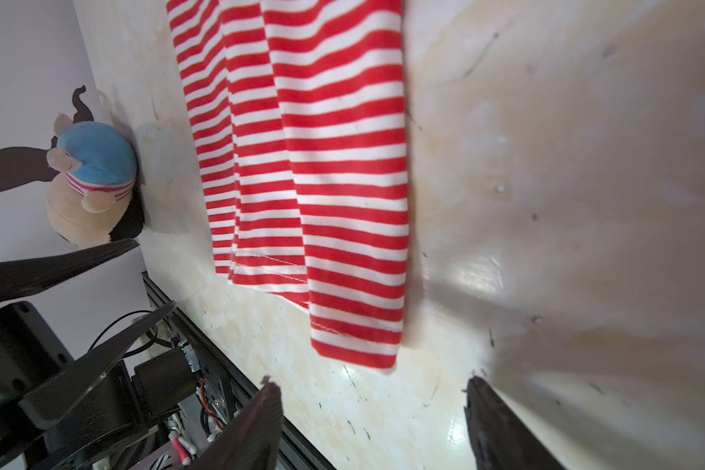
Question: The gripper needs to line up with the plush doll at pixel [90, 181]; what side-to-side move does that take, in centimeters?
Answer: Should be 35.7 centimeters left.

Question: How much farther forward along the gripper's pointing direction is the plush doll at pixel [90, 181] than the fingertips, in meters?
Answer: Looks like 0.274 meters.

